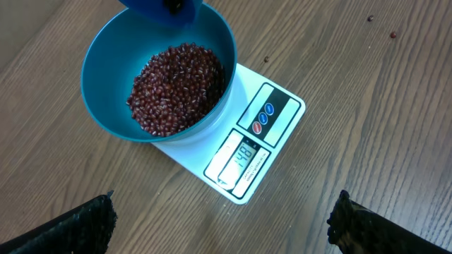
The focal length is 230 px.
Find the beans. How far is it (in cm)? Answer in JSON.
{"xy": [176, 88], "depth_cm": 26.9}
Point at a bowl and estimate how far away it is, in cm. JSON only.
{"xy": [106, 77], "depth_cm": 26.8}
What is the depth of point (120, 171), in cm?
31.3
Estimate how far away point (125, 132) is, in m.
0.238
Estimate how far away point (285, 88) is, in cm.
31.1
